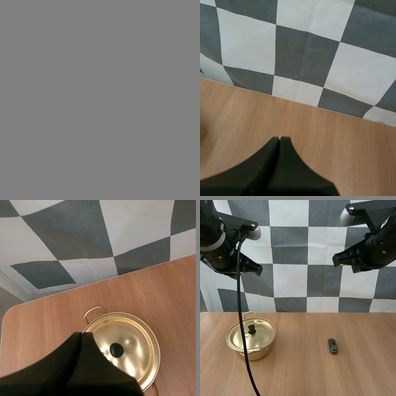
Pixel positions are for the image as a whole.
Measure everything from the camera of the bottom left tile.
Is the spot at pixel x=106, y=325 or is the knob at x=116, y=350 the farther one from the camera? the spot at pixel x=106, y=325
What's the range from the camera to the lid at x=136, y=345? about 32.4 centimetres
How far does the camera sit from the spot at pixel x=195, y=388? about 32.5 centimetres
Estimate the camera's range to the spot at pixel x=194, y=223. about 38.6 centimetres
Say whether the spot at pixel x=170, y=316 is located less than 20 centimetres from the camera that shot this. nope
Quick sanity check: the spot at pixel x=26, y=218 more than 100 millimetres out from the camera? yep
